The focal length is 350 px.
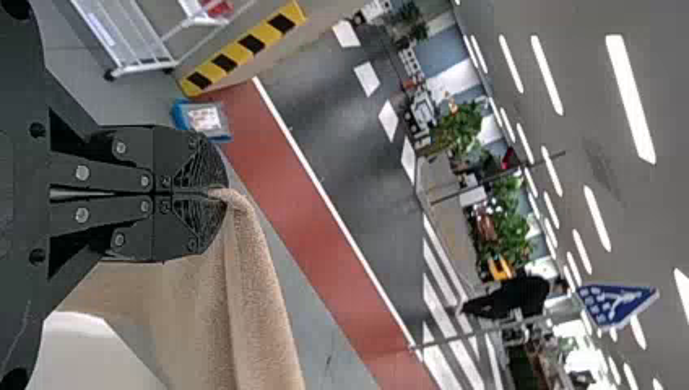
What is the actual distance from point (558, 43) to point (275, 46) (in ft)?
13.252

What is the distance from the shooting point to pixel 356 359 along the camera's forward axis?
2421mm

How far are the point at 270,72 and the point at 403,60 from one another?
28.070 feet

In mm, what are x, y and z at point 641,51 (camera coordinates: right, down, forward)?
(2385, -1147, 2805)

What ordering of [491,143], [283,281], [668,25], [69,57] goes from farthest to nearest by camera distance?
[491,143] → [668,25] → [283,281] → [69,57]

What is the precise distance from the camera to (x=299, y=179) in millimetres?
2750

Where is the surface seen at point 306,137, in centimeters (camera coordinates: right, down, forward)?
(-34.9, -51.2, 320.8)

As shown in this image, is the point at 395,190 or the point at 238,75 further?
the point at 395,190

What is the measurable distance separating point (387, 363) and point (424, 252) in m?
2.700

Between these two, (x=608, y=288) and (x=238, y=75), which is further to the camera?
(x=608, y=288)

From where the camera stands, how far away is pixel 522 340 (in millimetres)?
7627

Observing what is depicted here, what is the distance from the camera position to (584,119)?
4.658m

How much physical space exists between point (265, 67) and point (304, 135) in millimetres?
797

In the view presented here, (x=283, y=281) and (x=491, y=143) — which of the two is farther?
(x=491, y=143)

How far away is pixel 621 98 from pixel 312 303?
3.601 m

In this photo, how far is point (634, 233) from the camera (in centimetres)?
464.0

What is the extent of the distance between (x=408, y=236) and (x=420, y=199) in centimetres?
187.4

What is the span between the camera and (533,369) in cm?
739.6

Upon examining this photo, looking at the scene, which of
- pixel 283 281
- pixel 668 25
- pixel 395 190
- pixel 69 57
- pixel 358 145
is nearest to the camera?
pixel 69 57

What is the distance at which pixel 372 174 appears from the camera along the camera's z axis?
4.582m

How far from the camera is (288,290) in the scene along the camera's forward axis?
6.795 ft

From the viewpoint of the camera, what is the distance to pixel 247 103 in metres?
2.526

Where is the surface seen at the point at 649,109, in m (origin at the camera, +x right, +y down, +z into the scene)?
(2.663, -0.734, 3.046)
